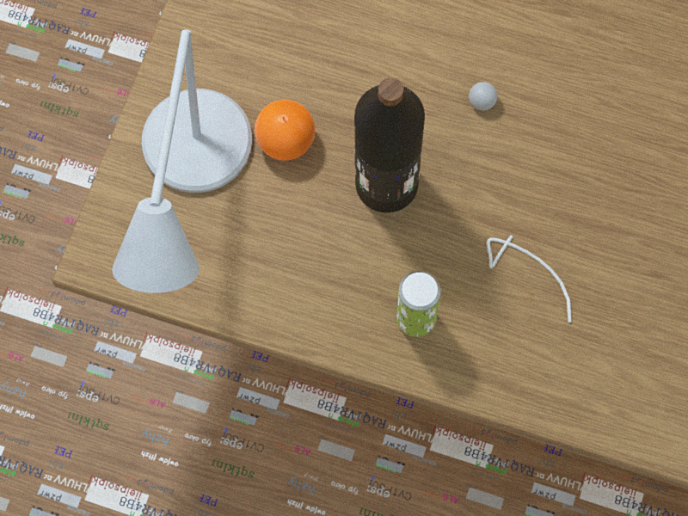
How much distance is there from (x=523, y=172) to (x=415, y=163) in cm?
21.0

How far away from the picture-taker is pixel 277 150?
2105mm

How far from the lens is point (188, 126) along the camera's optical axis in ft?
7.08

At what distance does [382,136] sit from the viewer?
6.238ft

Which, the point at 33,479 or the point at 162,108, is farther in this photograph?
the point at 33,479

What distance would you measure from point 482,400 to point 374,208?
304 mm

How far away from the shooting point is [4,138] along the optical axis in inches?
113.79

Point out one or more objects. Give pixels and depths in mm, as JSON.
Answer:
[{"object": "can", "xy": [418, 303], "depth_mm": 1952}]

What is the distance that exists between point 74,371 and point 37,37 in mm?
666

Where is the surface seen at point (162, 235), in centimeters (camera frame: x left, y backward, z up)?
(21.6, -183.8, 2.7)

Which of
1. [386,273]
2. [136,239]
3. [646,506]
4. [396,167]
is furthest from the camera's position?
[646,506]

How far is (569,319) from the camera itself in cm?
207.7

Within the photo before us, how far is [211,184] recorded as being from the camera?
83.93 inches

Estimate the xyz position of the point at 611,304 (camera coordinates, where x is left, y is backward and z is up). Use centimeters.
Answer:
(-36.1, -208.8, -6.2)

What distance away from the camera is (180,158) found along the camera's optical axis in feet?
7.03

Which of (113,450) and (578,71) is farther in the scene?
(113,450)

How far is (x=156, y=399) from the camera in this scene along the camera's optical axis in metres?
2.73

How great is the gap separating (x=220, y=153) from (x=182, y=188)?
0.07m
